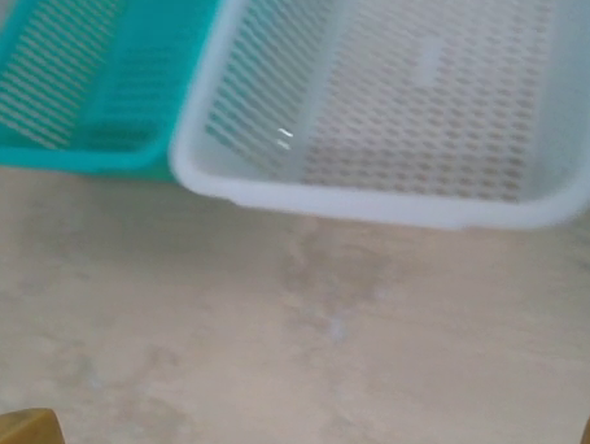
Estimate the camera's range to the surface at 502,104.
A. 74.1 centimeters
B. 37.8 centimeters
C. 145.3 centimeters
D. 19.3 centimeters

B. 37.8 centimeters

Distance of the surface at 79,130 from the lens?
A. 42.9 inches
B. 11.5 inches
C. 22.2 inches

C. 22.2 inches

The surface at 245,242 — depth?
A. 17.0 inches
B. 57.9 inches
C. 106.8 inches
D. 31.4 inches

A. 17.0 inches

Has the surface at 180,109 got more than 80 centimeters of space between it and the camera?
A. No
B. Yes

A. No

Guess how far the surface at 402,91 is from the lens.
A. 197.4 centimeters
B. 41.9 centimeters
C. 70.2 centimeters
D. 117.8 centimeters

B. 41.9 centimeters

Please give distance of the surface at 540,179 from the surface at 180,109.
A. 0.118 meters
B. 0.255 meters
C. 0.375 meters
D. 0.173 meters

B. 0.255 meters

